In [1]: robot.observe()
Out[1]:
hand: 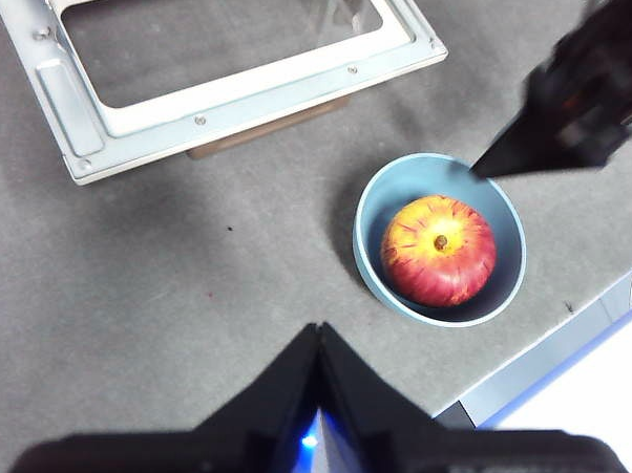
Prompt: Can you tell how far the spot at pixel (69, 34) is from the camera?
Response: 36.7 cm

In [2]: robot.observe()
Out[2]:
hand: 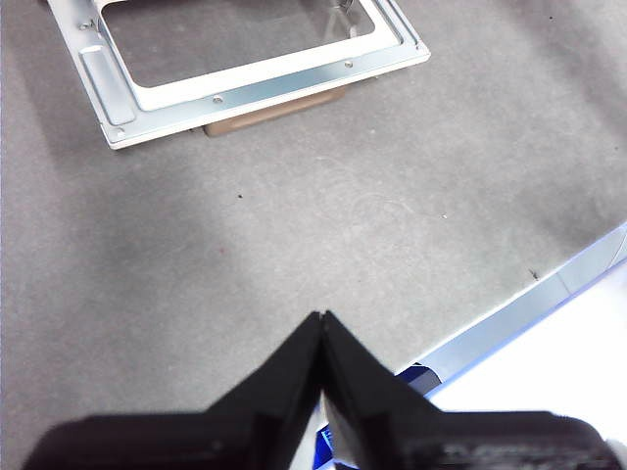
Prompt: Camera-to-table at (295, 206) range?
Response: 37.6 cm

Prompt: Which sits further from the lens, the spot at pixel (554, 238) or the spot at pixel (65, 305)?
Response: the spot at pixel (554, 238)

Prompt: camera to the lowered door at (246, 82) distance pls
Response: 35.4 cm

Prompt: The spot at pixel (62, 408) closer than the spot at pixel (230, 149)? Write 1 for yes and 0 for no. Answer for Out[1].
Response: 1

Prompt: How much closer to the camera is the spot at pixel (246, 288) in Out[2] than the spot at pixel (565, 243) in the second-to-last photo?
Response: 5.8 cm

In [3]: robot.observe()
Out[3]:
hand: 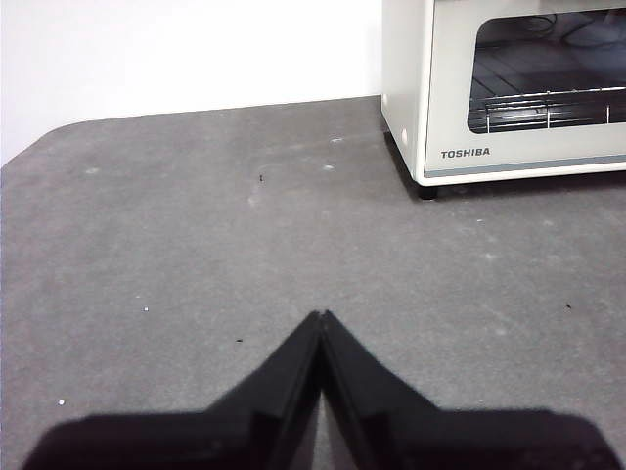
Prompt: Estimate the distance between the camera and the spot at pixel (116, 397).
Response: 25.9 cm

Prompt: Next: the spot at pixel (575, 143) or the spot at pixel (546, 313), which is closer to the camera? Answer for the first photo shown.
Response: the spot at pixel (575, 143)

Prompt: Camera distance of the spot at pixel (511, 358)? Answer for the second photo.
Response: 37.7 cm

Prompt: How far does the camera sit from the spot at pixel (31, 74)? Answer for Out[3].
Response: 67.3 cm

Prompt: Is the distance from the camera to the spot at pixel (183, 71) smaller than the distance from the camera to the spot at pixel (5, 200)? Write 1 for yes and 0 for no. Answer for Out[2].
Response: 0

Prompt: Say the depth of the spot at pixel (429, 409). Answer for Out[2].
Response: 7.7 cm

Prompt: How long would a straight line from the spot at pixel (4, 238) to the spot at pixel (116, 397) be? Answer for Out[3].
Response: 26.2 cm

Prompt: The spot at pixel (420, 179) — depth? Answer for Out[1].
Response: 35.2 cm

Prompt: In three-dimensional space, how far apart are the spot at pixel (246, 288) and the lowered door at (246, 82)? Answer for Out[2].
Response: 16.3 cm

